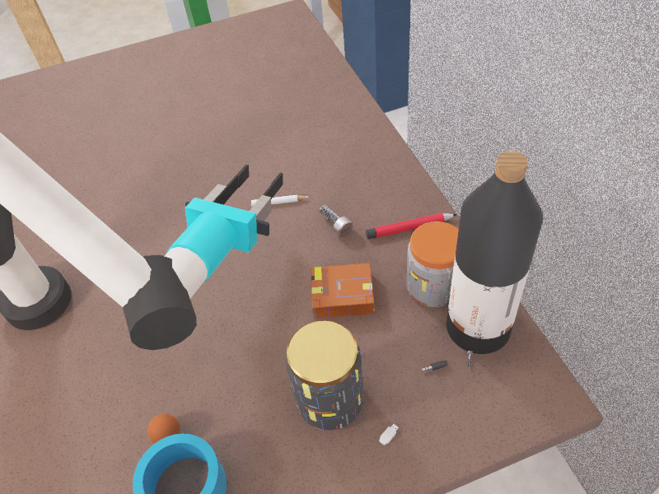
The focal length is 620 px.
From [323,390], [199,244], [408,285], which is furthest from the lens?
[408,285]

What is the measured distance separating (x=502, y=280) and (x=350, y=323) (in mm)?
253

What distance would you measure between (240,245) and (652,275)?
697 millimetres

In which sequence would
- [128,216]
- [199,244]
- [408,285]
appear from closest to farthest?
[199,244] < [408,285] < [128,216]

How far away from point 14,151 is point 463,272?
518 mm

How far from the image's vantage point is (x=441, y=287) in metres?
0.842

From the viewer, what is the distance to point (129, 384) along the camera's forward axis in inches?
33.28

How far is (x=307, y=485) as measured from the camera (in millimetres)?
741

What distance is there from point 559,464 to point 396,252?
39.04 inches

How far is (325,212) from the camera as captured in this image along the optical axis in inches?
39.01

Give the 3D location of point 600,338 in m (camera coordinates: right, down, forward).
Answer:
(0.551, 0.187, 1.258)

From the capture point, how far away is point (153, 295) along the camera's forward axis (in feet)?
2.233

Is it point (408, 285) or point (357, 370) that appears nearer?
point (357, 370)

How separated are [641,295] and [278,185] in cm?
66.9

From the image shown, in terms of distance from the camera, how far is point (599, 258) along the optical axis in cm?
117.1

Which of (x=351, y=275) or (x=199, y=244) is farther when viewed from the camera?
(x=351, y=275)

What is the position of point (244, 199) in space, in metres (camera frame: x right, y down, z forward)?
(-0.145, -0.080, 1.051)

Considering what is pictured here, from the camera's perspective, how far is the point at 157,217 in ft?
3.411

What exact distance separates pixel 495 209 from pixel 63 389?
2.033 ft

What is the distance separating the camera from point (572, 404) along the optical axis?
0.779m

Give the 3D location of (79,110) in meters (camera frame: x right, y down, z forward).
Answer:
(-0.502, -0.274, 1.245)

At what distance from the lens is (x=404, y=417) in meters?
0.785

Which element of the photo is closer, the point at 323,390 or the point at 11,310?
the point at 323,390
